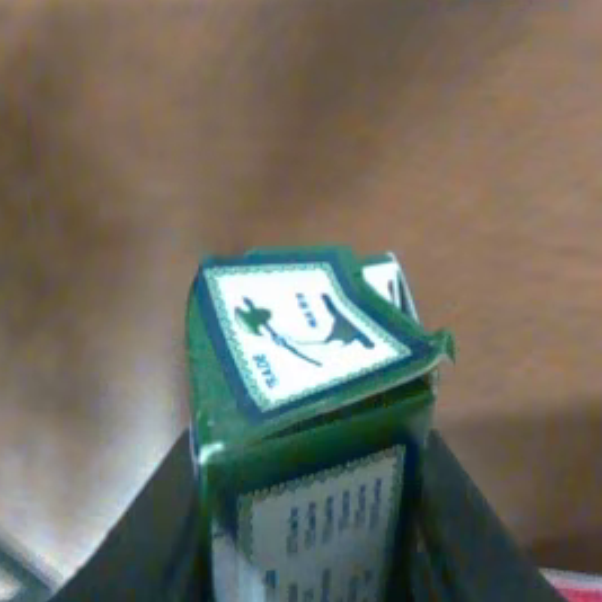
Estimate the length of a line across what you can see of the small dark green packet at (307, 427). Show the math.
Physical span: about 2.5 cm
Edge pixels: (192, 427), (429, 427)
Span in pixels = 429 - 192 = 237 px
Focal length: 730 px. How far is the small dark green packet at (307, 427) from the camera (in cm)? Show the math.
Depth = focal length * physical span / span in pixels = 730 * 2.5 / 237 = 7.7 cm
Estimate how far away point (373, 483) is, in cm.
7.5
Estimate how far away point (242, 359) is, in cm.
7.3
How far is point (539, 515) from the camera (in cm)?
23.3
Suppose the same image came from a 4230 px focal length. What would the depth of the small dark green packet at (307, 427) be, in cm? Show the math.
Depth = focal length * physical span / span in pixels = 4230 * 2.5 / 237 = 44.6 cm
